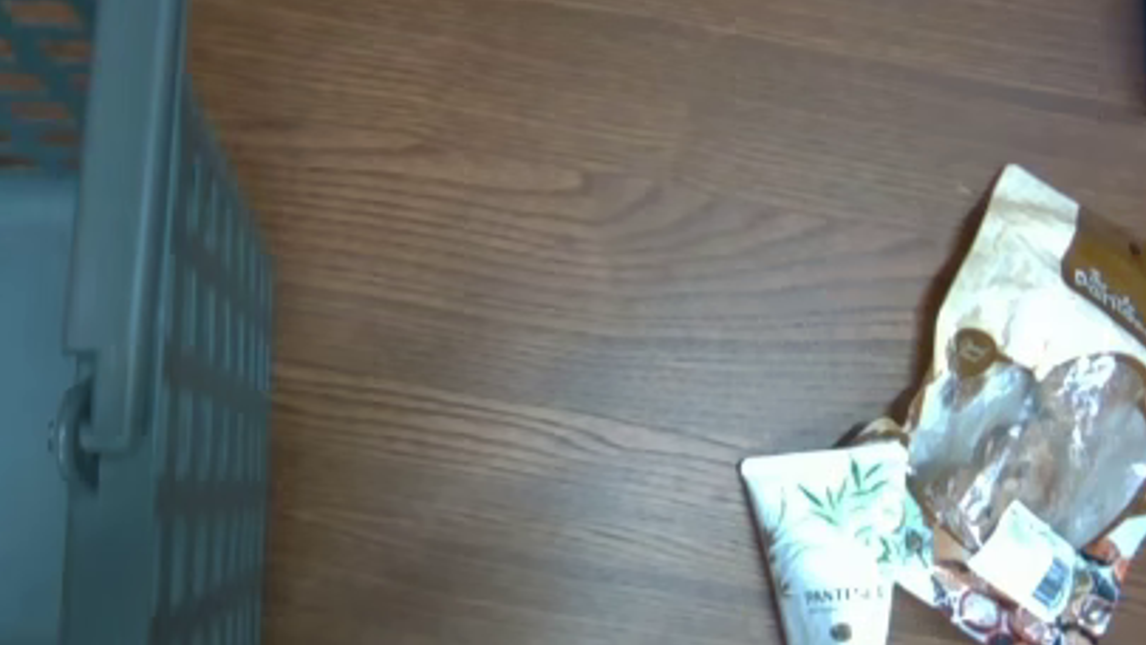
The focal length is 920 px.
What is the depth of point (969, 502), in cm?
43.4
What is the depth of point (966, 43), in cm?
48.8
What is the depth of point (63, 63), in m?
0.335
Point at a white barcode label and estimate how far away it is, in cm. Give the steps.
Pixel: (1022, 558)
Opposite edges: (995, 535), (1067, 590)
Apparent size = sqrt((1067 - 995)**2 + (590 - 535)**2) = 91 px
True size ~ 4.4 cm
Distance from the camera = focal length * true size / apparent size = 920 * 4.4 / 91 = 44.5 cm
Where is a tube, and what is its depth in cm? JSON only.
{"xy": [841, 519], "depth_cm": 43.0}
